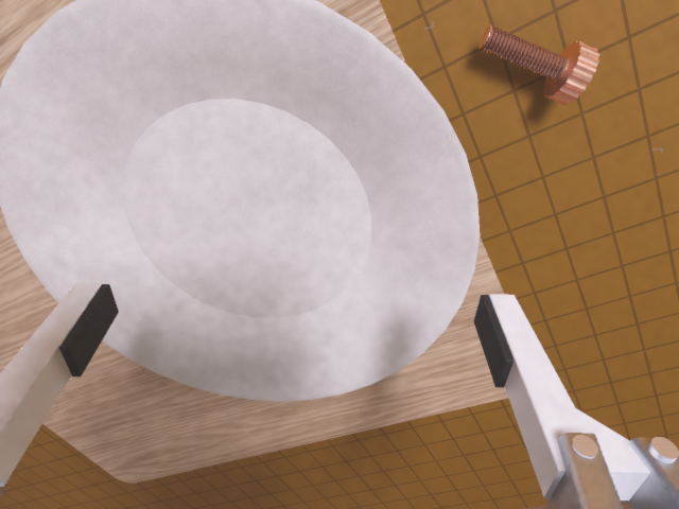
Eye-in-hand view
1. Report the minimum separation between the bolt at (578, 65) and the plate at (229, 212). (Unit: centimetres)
2.4 cm
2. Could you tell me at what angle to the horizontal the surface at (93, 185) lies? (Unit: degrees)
22°
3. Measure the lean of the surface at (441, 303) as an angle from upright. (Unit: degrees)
61°
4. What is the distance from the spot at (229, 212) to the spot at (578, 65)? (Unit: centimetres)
14.6 cm
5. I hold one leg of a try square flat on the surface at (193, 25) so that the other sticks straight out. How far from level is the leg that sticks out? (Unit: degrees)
61°
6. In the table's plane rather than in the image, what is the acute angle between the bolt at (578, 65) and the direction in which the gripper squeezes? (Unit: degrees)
18°
